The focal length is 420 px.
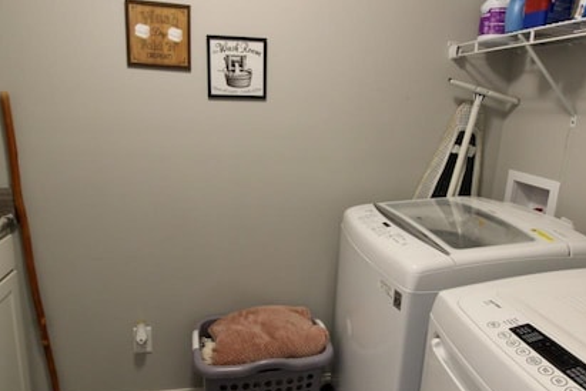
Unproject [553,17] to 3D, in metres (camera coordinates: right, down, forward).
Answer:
(0.85, -0.57, 1.39)

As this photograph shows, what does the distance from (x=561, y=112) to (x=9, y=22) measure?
199 centimetres

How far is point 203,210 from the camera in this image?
173cm

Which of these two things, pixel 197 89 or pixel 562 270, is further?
pixel 197 89

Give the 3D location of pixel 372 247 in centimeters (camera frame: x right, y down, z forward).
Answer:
(24, 16, 127)

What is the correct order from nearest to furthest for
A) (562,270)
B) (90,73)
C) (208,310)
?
(562,270), (90,73), (208,310)

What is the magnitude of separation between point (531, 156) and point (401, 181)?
1.73 ft

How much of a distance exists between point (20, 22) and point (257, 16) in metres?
0.81

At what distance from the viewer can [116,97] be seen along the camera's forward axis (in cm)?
158

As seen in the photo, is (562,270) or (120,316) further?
(120,316)

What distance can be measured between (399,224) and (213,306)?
90 cm

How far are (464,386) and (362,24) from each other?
1.38 metres

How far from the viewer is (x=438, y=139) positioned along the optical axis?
6.10 feet

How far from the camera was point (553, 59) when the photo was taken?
63.9 inches

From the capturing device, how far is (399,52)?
1.76m

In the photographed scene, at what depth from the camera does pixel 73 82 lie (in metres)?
1.54

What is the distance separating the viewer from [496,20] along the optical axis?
1.64 meters

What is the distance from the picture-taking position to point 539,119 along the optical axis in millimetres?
1698

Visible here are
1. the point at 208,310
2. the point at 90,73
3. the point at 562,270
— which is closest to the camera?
the point at 562,270

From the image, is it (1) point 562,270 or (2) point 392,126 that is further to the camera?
(2) point 392,126

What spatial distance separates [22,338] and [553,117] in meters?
2.24

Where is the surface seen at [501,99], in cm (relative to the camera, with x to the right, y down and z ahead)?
(89, -41, 182)

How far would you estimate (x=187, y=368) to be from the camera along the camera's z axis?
186 cm
